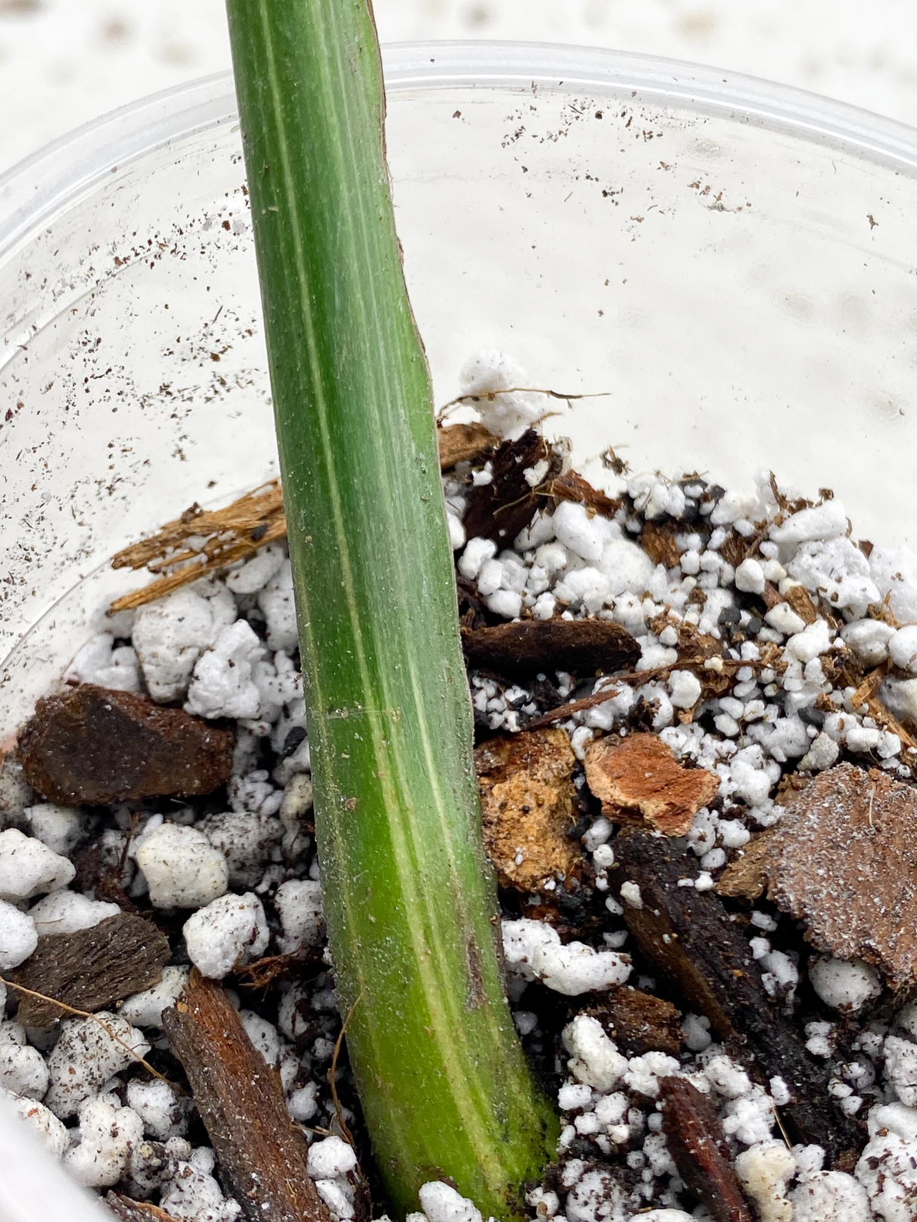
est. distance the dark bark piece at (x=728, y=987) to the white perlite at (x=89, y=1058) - 2.2 in.
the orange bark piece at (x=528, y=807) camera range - 6.2 in.
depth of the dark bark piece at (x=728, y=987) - 5.8 in.
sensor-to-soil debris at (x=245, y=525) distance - 6.7 in.
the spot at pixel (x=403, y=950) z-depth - 5.5 in.
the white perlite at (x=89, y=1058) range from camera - 5.8 in.
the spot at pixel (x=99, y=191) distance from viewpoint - 6.7 in.
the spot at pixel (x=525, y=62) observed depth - 7.1 in.
